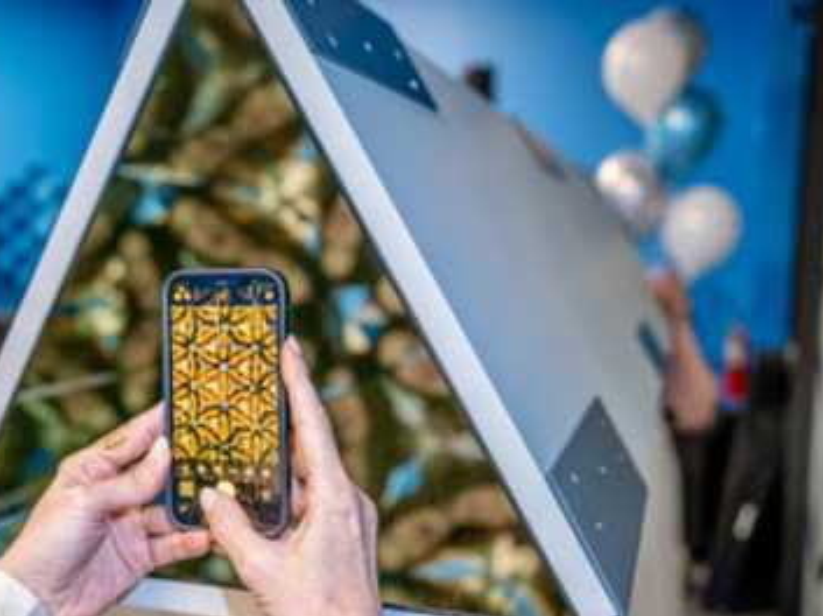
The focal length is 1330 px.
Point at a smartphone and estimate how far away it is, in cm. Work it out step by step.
Position in the image: (227, 393)
Opposite edges: (220, 269), (262, 533)
Span in the image = sqrt((262 - 220)^2 + (533 - 269)^2) = 267 px
Actual span: about 14.6 cm
Distance = focal length * actual span / span in the image = 1330 * 14.6 / 267 = 72.7 cm
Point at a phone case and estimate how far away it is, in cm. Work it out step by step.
Position in the image: (280, 393)
Opposite edges: (213, 269), (262, 533)
Span in the image = sqrt((262 - 213)^2 + (533 - 269)^2) = 269 px
Actual span: about 14.5 cm
Distance = focal length * actual span / span in the image = 1330 * 14.5 / 269 = 71.7 cm
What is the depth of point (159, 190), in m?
0.878
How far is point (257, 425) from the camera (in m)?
0.725
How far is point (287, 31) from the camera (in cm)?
70.3
